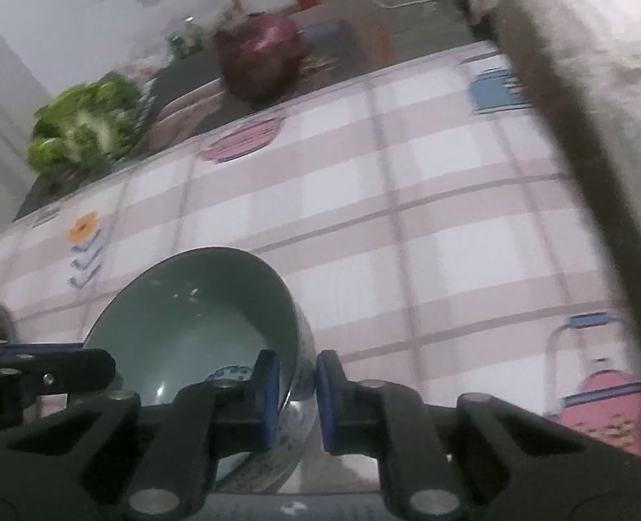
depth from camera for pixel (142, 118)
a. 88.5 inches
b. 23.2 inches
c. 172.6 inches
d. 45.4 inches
b

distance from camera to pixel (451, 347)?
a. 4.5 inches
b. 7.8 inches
b

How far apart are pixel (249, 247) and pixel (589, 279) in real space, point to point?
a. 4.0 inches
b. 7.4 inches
b

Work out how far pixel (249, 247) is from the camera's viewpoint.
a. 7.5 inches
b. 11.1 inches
b

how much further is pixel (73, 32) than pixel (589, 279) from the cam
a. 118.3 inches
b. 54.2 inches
b

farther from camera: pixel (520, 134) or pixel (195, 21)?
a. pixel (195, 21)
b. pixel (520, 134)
a

